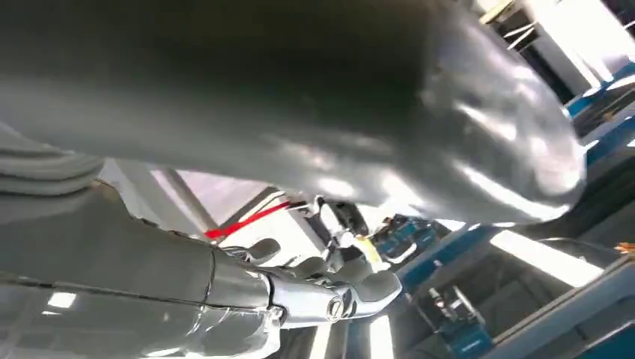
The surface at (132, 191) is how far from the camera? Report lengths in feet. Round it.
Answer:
4
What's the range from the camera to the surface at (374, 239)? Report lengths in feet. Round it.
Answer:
7
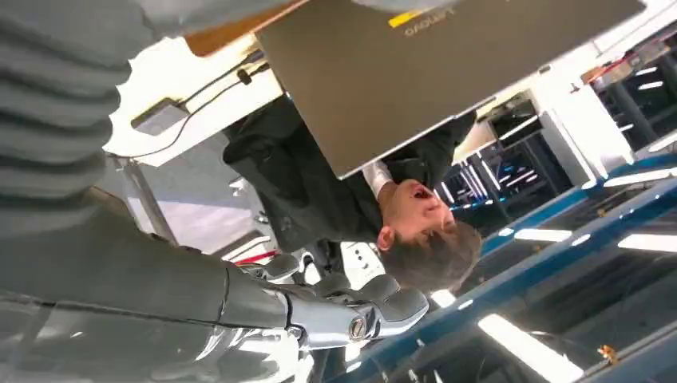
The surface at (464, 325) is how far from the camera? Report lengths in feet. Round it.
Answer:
12
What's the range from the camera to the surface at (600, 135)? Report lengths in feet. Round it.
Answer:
17
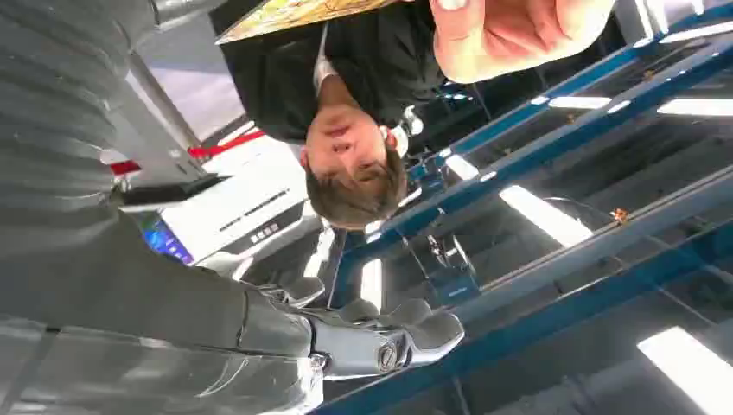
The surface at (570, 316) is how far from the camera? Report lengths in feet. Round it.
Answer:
7
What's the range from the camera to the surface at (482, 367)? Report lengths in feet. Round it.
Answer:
7
